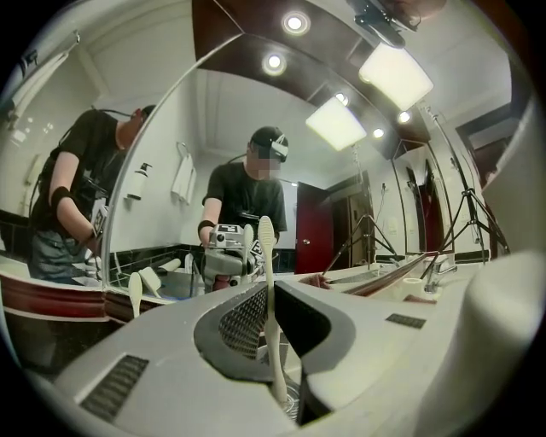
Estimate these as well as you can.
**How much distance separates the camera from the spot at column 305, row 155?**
64.5 inches.

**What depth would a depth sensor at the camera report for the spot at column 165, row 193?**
29.5 inches.

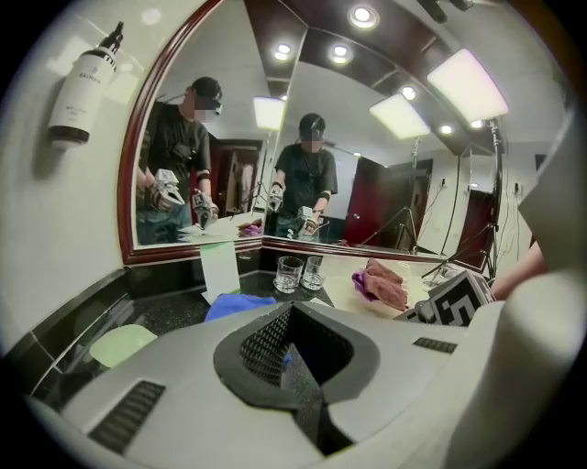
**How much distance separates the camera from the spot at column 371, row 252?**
21.6 inches.

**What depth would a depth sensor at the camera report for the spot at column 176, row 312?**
9.0 inches.

